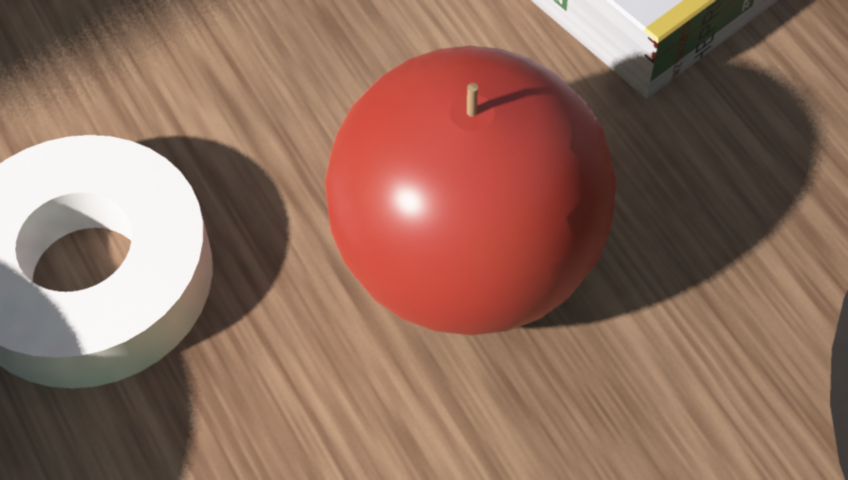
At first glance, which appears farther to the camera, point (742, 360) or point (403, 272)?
point (742, 360)

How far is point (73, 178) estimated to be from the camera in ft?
1.330

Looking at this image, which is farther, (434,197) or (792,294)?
(792,294)

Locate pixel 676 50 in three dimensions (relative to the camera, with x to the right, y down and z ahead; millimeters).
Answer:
(75, -57, 429)

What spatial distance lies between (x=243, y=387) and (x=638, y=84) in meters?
0.151

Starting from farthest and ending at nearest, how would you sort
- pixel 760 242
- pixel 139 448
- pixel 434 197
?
1. pixel 760 242
2. pixel 139 448
3. pixel 434 197

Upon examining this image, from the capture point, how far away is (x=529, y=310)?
36.5 cm

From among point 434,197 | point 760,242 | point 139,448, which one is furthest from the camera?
point 760,242

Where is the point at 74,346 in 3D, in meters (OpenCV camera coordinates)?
(-0.092, 0.028, 0.378)

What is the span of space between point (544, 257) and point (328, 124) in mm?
110

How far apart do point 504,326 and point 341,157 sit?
6.0 cm

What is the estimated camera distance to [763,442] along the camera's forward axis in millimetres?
382

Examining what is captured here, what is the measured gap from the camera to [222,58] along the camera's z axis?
0.451m

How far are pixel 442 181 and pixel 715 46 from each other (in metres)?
0.142

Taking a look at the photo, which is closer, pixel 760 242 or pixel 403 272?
pixel 403 272

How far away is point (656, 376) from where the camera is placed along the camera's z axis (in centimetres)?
39.2

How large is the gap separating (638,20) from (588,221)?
8.8cm

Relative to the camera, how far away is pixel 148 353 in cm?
39.1

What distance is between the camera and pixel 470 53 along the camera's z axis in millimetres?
368

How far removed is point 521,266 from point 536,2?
0.135 m

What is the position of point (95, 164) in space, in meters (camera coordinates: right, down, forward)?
(-0.093, -0.021, 0.408)

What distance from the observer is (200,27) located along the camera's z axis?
457 mm

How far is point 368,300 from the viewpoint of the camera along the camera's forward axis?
406mm
